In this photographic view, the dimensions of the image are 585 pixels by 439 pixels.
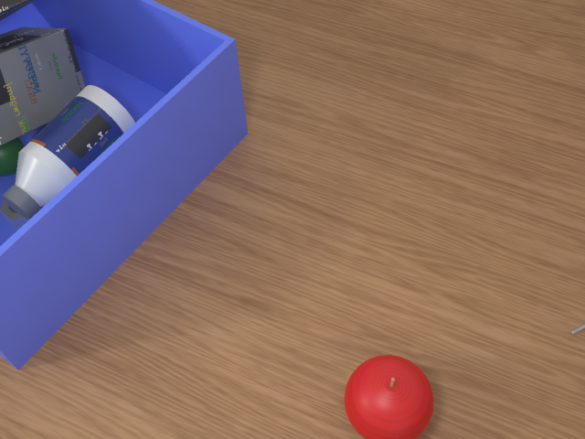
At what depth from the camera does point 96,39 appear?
73.0cm

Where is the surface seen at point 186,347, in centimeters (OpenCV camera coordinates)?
(-8.6, 10.3, 56.4)

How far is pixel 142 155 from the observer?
1.833ft

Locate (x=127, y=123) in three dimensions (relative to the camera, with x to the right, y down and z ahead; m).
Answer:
(-0.147, -0.086, 0.623)

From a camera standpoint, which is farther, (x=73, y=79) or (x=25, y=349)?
(x=73, y=79)

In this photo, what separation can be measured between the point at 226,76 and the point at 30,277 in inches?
9.20

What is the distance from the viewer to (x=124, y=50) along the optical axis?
70.9 centimetres

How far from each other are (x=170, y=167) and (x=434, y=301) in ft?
0.822

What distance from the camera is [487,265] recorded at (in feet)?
1.954

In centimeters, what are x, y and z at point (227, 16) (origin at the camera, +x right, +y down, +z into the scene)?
(-7.4, -22.9, 79.0)

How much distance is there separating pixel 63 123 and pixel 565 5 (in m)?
0.555

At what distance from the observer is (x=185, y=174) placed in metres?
0.627

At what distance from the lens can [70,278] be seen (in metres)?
0.558

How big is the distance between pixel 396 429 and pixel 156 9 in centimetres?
40.7

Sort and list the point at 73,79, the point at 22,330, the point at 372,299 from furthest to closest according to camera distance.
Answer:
1. the point at 73,79
2. the point at 372,299
3. the point at 22,330

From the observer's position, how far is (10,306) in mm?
512

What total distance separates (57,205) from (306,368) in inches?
8.88

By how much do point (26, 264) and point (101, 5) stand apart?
0.963ft

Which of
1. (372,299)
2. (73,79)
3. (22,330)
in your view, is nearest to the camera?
(22,330)

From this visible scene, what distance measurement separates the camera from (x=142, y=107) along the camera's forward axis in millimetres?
712

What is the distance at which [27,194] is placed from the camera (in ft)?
1.930

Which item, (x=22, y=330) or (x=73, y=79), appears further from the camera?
(x=73, y=79)
